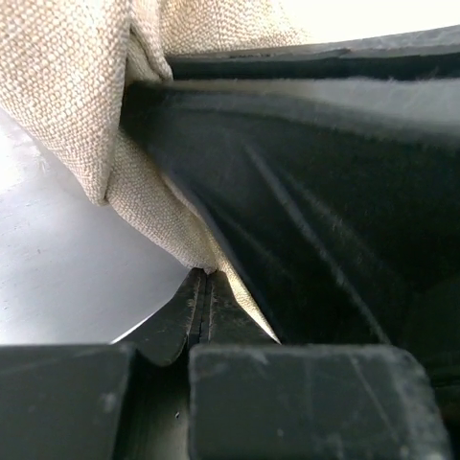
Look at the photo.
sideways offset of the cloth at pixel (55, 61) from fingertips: 3 cm to the left.
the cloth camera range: 7 cm.
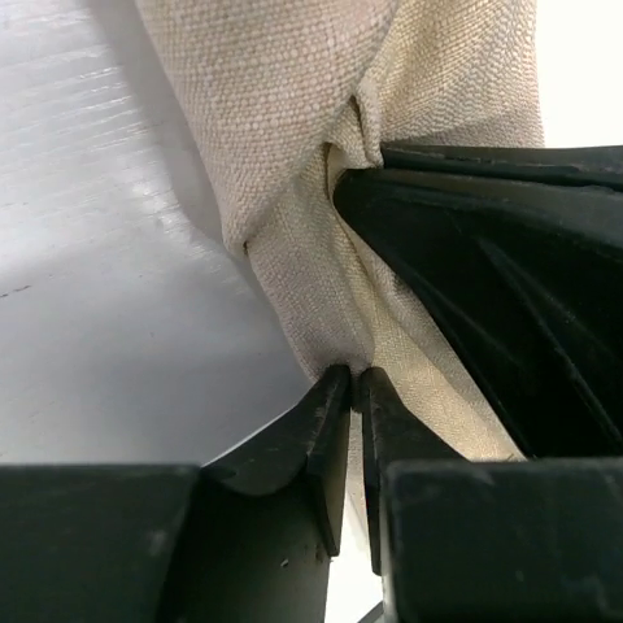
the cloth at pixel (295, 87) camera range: 8 cm.
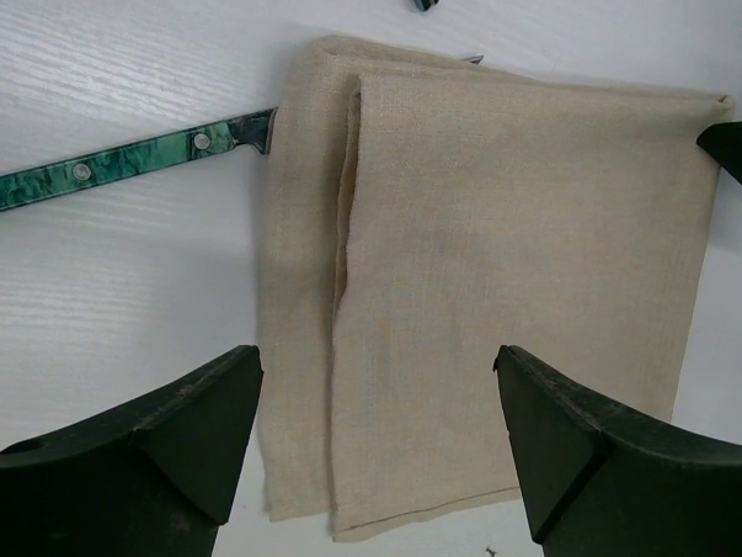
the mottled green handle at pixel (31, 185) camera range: 18 cm.
